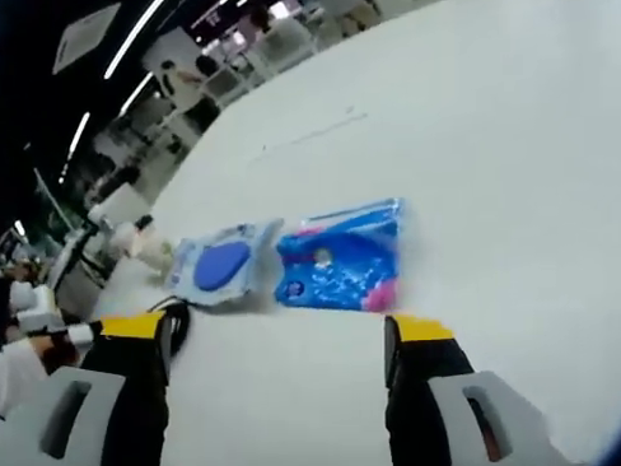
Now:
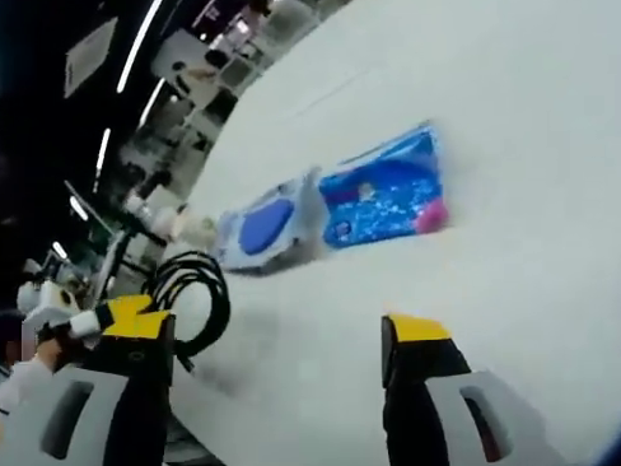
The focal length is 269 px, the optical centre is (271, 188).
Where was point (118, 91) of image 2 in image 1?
[106, 76]
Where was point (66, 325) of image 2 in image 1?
moved
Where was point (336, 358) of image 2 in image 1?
[272, 409]
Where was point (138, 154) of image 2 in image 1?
[111, 144]
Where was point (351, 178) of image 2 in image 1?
[309, 244]
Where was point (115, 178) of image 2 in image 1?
[85, 164]
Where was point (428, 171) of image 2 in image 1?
[387, 251]
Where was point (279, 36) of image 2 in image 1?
[272, 55]
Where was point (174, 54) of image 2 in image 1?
[167, 51]
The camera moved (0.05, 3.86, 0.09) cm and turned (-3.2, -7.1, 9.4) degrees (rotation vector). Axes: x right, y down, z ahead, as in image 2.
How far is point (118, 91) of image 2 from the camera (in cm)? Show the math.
Same point in image 1: (106, 76)
Lens distortion: too large to triangulate
Depth by eye ≈ 390.4 cm
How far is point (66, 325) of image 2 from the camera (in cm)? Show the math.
Same point in image 1: it moved, so can't triangulate
Depth by eye ≈ 20.0 cm
